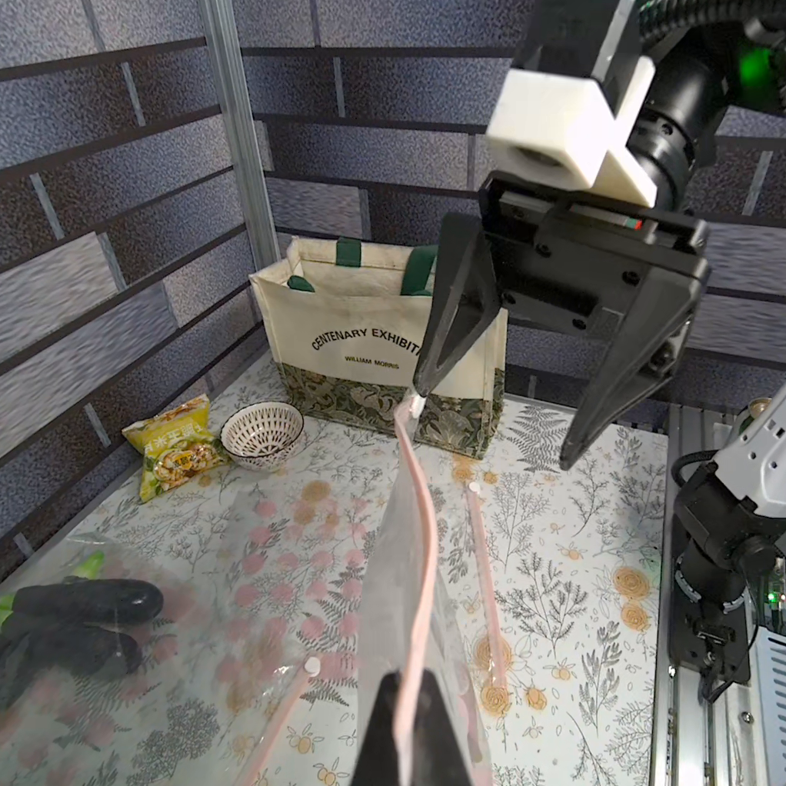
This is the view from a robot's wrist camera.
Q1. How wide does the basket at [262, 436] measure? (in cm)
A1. ~11.4 centimetres

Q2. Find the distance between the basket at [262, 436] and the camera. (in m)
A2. ~0.756 metres

